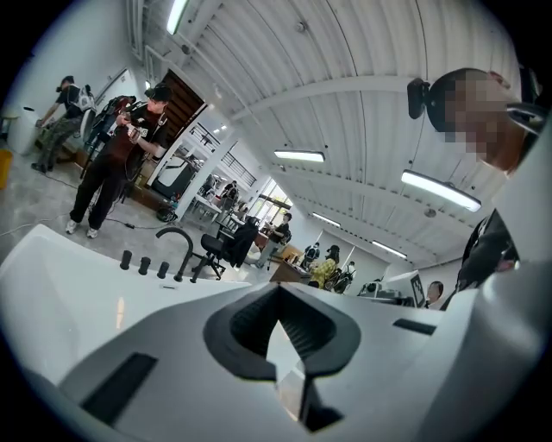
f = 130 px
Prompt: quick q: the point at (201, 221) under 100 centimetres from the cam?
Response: No

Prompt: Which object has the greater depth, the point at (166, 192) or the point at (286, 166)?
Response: The point at (286, 166)

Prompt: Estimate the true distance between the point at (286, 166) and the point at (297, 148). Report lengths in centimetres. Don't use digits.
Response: Ninety-eight centimetres

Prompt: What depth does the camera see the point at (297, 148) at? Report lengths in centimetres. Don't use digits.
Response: Two hundred fifty-eight centimetres

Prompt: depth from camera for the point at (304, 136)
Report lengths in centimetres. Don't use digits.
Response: Two hundred fourteen centimetres

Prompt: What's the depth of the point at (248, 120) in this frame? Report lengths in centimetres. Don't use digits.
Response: Two hundred forty-six centimetres

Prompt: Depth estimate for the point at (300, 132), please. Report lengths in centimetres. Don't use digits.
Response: Two hundred ten centimetres

